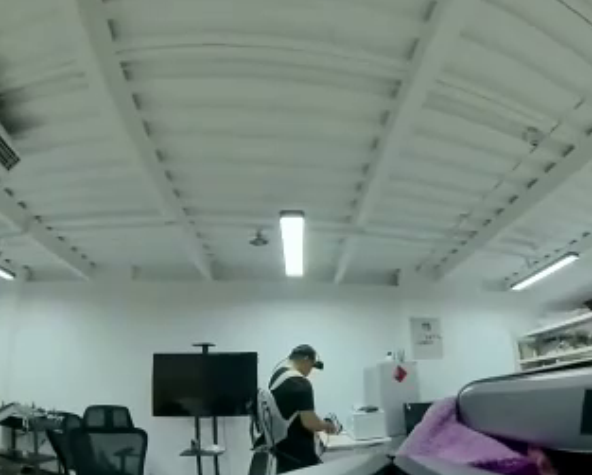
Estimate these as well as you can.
please estimate depth for pixel column 543, row 209
Round it. Spell it out.
eight feet
Let me check the distance from pixel column 326, row 150 to pixel column 379, row 422. Round it. Spell it out.
eight feet
I'm checking: pixel column 127, row 394 further than 20 feet from the camera?
no
Which is farther away in this picture, pixel column 286, row 335 or pixel column 180, row 93?
pixel column 286, row 335
quick check: pixel column 379, row 422 or pixel column 445, row 122 closer to cam?
pixel column 445, row 122
Distance of pixel column 326, row 150 from the lens? Round it. Spell it out.
seven feet
I need the actual distance from pixel column 445, row 122 to pixel column 543, row 209, not the on-screen one. Round it. Spell it out.
five feet
